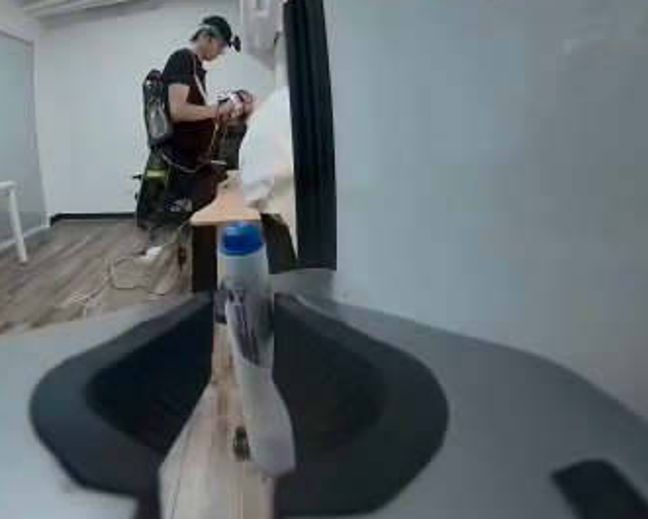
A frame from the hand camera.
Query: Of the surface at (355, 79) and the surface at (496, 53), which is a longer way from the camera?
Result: surface at (355, 79)
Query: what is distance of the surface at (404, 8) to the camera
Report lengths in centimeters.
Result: 8.3
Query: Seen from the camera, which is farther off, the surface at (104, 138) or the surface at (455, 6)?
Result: surface at (104, 138)
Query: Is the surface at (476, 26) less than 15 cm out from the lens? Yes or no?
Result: yes
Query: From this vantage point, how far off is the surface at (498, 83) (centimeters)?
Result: 6.7
